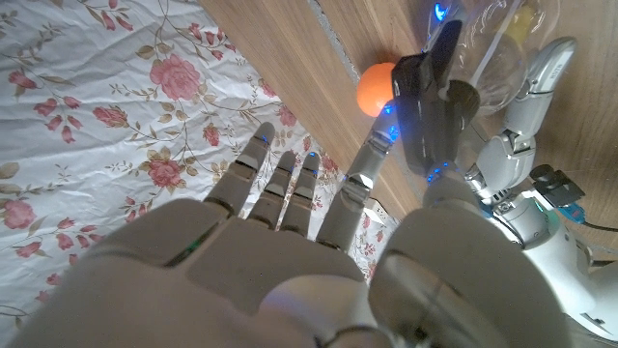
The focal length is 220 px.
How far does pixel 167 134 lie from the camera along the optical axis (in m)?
0.438

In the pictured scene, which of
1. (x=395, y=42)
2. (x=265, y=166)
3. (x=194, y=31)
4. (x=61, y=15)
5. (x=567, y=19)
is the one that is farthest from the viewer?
(x=265, y=166)

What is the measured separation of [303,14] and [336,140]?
12.70 inches

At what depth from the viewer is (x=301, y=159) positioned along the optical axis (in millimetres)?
652

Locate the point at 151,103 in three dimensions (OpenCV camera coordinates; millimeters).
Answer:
(-307, -136, 411)

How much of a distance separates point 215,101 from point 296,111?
0.669ft

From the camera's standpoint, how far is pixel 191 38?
43.7 centimetres

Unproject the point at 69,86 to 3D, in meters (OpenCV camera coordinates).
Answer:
(-0.383, -0.138, 0.340)

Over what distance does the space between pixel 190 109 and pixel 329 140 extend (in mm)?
357

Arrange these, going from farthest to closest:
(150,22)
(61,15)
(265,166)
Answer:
(265,166), (150,22), (61,15)

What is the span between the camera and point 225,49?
48.0cm

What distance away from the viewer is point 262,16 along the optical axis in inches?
14.89

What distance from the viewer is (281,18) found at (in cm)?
36.1

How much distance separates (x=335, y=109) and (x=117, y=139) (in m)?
0.424

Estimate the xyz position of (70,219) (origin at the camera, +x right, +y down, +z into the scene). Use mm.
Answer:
(-412, 60, 367)

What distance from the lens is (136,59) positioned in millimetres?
387

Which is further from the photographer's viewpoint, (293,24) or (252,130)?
(252,130)

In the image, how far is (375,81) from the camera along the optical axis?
0.307 meters

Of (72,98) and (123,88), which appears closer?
(72,98)

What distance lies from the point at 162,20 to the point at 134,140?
0.702 feet

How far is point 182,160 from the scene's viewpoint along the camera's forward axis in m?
0.455

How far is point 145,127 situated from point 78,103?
0.289 feet

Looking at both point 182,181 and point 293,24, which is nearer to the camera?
point 293,24
